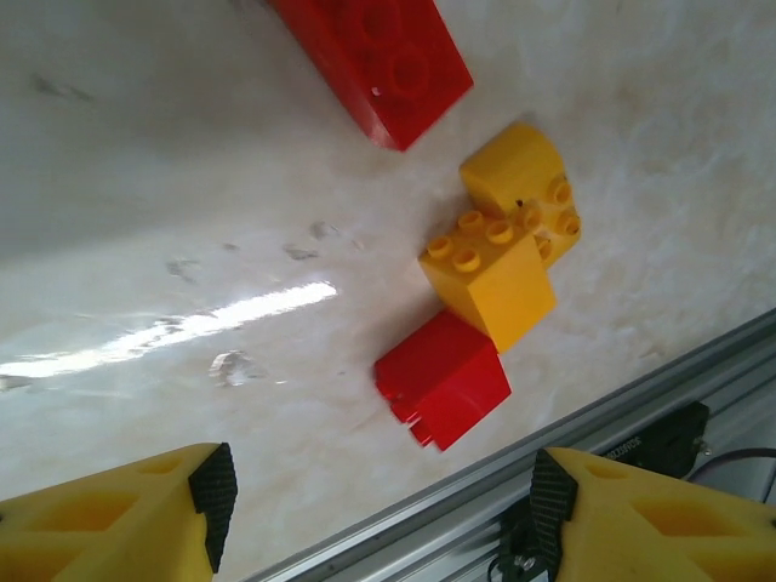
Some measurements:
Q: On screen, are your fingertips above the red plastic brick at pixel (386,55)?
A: No.
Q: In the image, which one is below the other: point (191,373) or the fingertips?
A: In the image, the fingertips are below point (191,373).
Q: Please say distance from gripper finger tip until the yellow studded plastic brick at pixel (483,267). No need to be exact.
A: Around 90 mm, I'd say.
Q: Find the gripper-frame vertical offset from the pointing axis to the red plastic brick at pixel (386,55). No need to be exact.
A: Shift 74 mm up.
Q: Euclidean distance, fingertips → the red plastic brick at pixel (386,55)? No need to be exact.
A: roughly 105 mm
